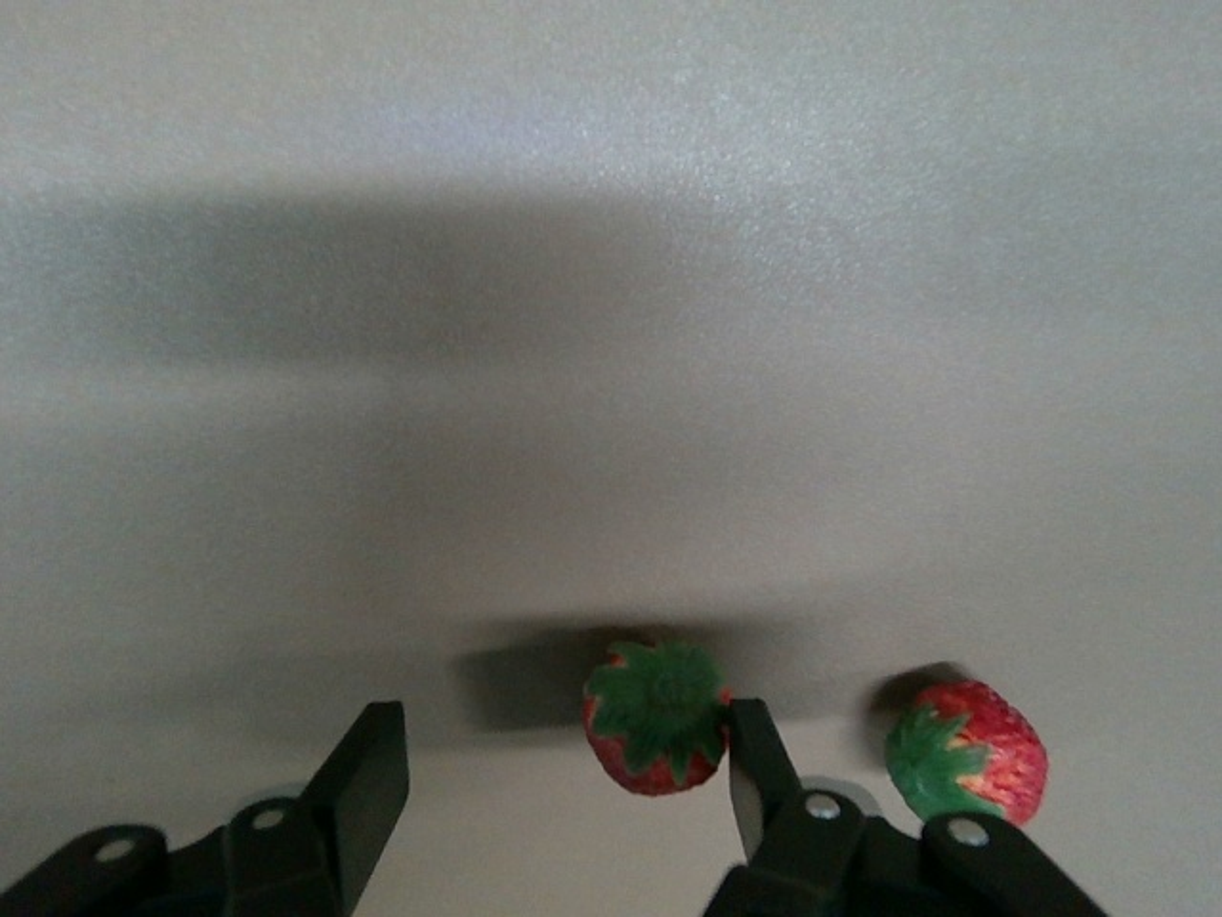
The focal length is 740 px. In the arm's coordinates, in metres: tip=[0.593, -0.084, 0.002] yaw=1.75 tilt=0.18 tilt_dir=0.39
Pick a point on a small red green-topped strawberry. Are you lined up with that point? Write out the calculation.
Small red green-topped strawberry: at (965, 753)
Going straight down, the gripper lands at: (567, 708)
Offset right in the image ≈ 0.082 m
Offset up in the image ≈ 0.002 m
Image right, in the arm's axes = (cos(yaw), sin(yaw)) = (cos(1.75), sin(1.75)) = (-0.178, 0.984)
Image up, in the arm's axes = (-sin(yaw), cos(yaw)) = (-0.984, -0.178)
Move = offset right * image right + offset up * image up = 0.082 * (-0.178, 0.984) + 0.002 * (-0.984, -0.178) = (-0.017, 0.080) m
Target = tip + move = (0.593, -0.084) + (-0.017, 0.080) = (0.576, -0.004) m
Length of the move = sqrt((-0.017)^2 + 0.080^2) = 0.082 m
Lined up (within 0.02 m)? 0.082 >= 0.02, so no
